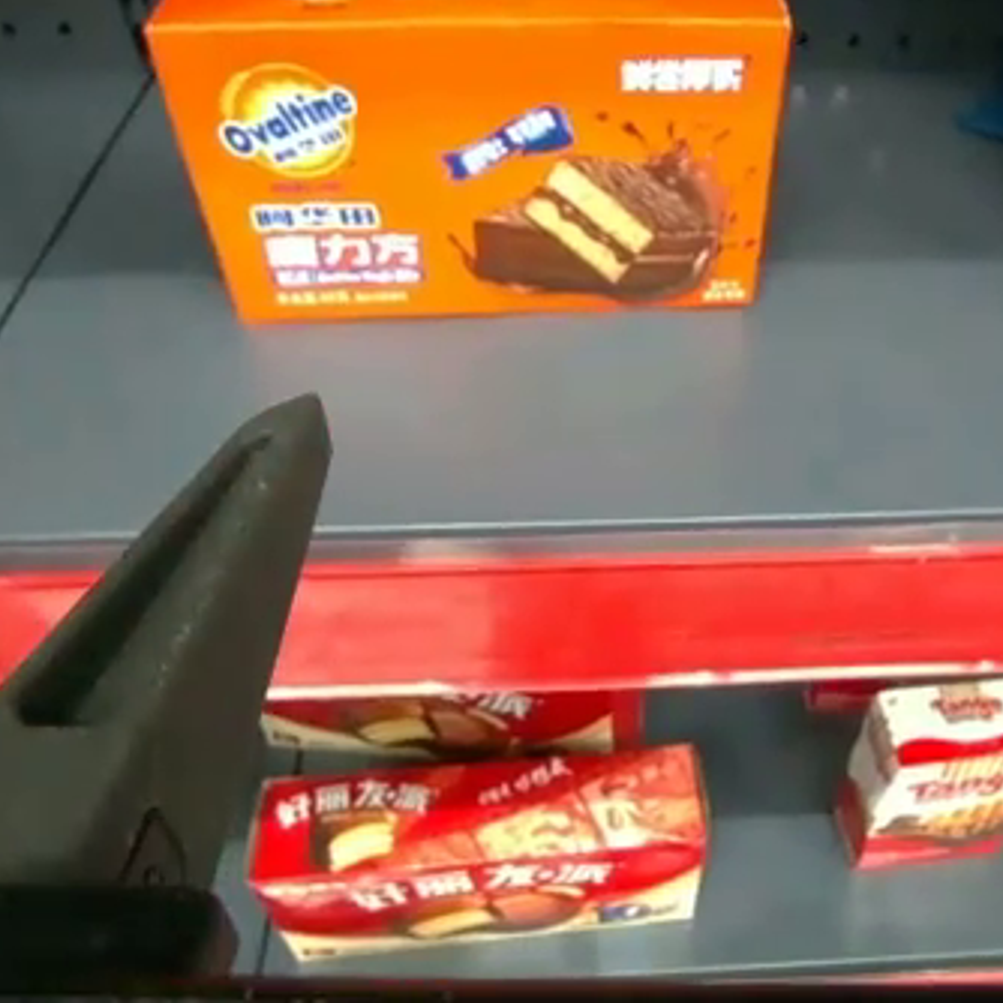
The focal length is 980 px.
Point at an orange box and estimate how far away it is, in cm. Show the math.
Location: (475, 142)
Edge pixels: (182, 144), (773, 141)
Span in the image = √((773 - 182)² + (144 - 141)²) = 591 px
Actual span ≈ 17.2 cm
Depth = focal length × actual span / span in the image = 980 × 17.2 / 591 = 28.5 cm
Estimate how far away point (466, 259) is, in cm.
31.5
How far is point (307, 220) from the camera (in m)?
0.301
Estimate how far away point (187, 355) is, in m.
0.316
